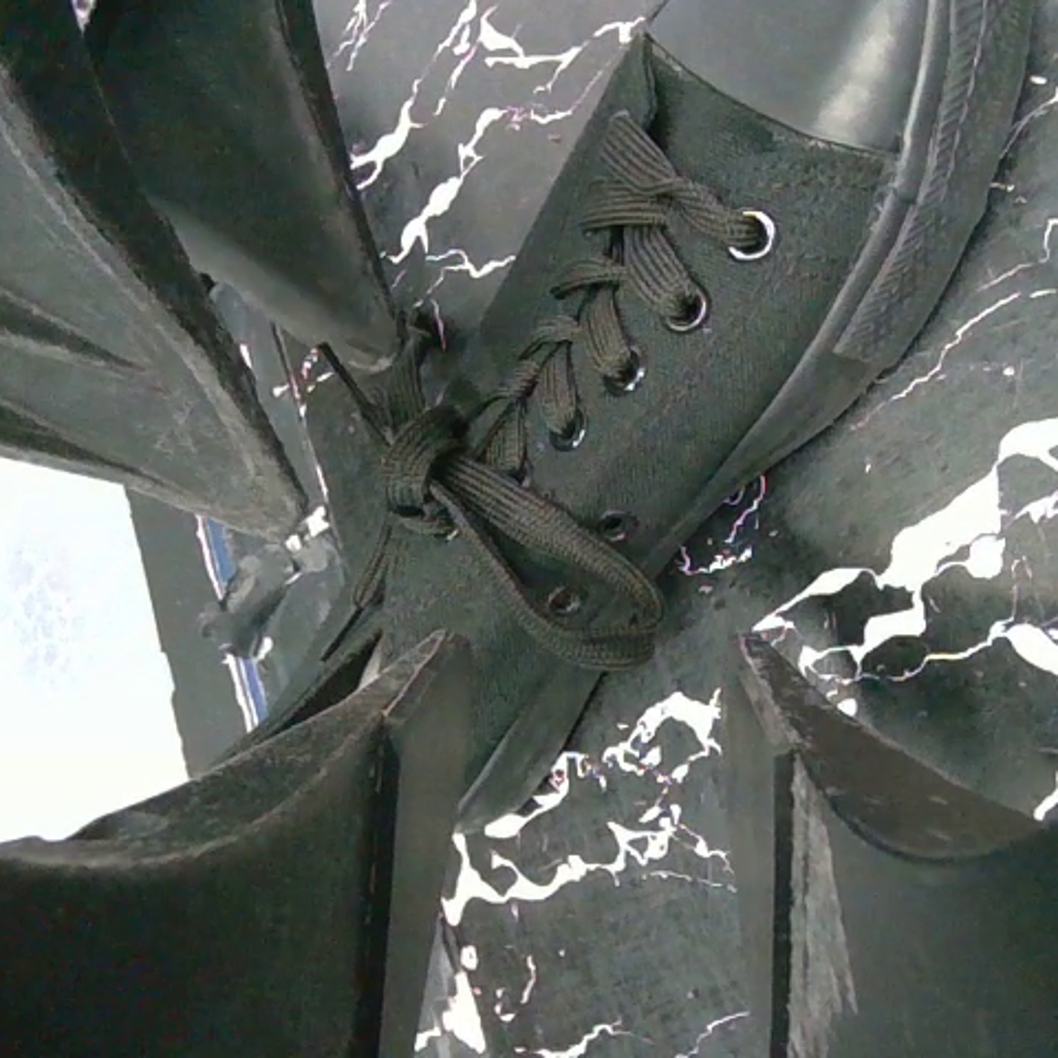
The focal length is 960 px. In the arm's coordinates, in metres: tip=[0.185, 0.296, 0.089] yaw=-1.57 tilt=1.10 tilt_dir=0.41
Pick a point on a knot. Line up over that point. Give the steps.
Knot: pixel (428, 441)
Spot straight below the gripper: (812, 641)
Gap right in the picture ≈ -0.053 m
Gap up in the picture ≈ 0.040 m
Picture right, in the arm's axes = (cos(yaw), sin(yaw)) = (cos(-1.57), sin(-1.57)) = (0.001, -1.000)
Picture up, in the arm's axes = (-sin(yaw), cos(yaw)) = (1.000, 0.001)
Move = gap right × picture right + gap up × picture up = -0.053 × (0.001, -1.000) + 0.040 × (1.000, 0.001) = (0.040, 0.053) m
New position = tip + move = (0.185, 0.296) + (0.040, 0.053) = (0.225, 0.349) m
Length of the move = √(0.040² + 0.053²) = 0.066 m
Lined up already (within 0.02 m)? 0.066 ≥ 0.02, so no
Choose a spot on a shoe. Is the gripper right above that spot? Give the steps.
Shoe: pixel (739, 254)
Spot straight below the gripper: (812, 641)
Gap right in the picture ≈ 0.012 m, ignoring height (the point only appears left of the landing spot because of the viewpoint)
Gap up in the picture ≈ 0.069 m
Picture right, in the arm's axes = (cos(yaw), sin(yaw)) = (cos(-1.57), sin(-1.57)) = (0.001, -1.000)
Picture up, in the arm's axes = (-sin(yaw), cos(yaw)) = (1.000, 0.001)
Move = gap right × picture right + gap up × picture up = 0.012 × (0.001, -1.000) + 0.069 × (1.000, 0.001) = (0.069, -0.012) m
New position = tip + move = (0.185, 0.296) + (0.069, -0.012) = (0.254, 0.284) m
Length of the move = √(0.069² + (-0.012)²) = 0.070 m
Lined up (within 0.02 m)? 0.070 ≥ 0.02, so no
